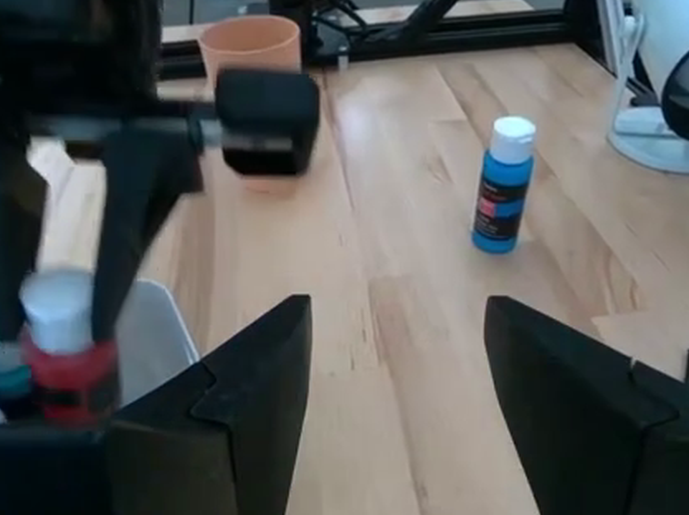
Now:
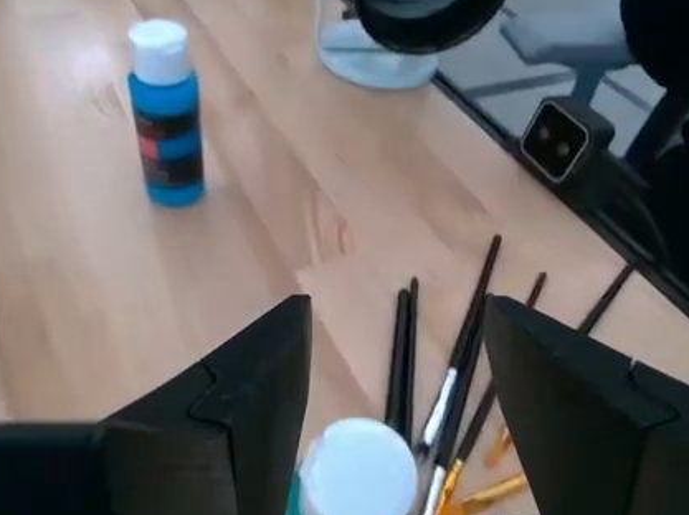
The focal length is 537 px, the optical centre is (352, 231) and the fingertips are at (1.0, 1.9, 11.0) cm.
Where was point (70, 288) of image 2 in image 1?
[422, 302]
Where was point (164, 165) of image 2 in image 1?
[495, 221]
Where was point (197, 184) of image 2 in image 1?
[513, 237]
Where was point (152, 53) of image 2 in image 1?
[510, 141]
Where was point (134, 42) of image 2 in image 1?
[497, 131]
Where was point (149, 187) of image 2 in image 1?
[476, 236]
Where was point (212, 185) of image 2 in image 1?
[521, 239]
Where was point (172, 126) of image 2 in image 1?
[510, 193]
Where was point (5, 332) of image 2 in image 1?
[384, 325]
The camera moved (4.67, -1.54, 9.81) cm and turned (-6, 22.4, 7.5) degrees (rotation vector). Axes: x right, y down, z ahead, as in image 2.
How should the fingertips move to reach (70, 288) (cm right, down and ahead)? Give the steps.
Same point in image 1: (422, 302)
Lens distortion: small
Without the rotation = (422, 302) rotated by (6, -22.4, -7.5) degrees = (214, 250)
Parallax in x = 214 - 70 = 144 px
Pixels from centre = 214 - 352 = -138 px
Depth = (focal length · move right - pixels from centre · move ahead) / parallax = (537 · 4.67 - (-138) · 9.81) / 144 = (2507.79 - (-1353.78)) / 144 = 3861.57 / 144 = 26.8 cm
Right of the camera = (x - centre x) · depth / focal length = (70 - 352) · 26.8 / 537 = -14.1 cm
Down from the camera = (y - centre y) · depth / focal length = (288 - 231) · 26.8 / 537 = 2.8 cm
Offset = (right, down, depth) - fingertips = (-14.1, 2.8, 26.8) - (1.0, 1.9, 11.0) = (-15.1, 0.9, 15.8) cm
Between the fingers? no
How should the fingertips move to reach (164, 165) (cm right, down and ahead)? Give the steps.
Same point in image 1: (495, 221)
Lens distortion: small
Without the rotation = (495, 221) rotated by (6, -22.4, -7.5) degrees = (276, 160)
Parallax in x = 276 - 164 = 112 px
Pixels from centre = 276 - 352 = -76 px
Depth = (focal length · move right - pixels from centre · move ahead) / parallax = (537 · 4.67 - (-76) · 9.81) / 112 = (2507.79 - (-745.56)) / 112 = 3253.35 / 112 = 29.0 cm
Right of the camera = (x - centre x) · depth / focal length = (164 - 352) · 29.0 / 537 = -10.2 cm
Down from the camera = (y - centre y) · depth / focal length = (165 - 231) · 29.0 / 537 = -3.6 cm
Offset = (right, down, depth) - fingertips = (-10.2, -3.6, 29.0) - (1.0, 1.9, 11.0) = (-11.2, -5.5, 18.0) cm
Between the fingers? no
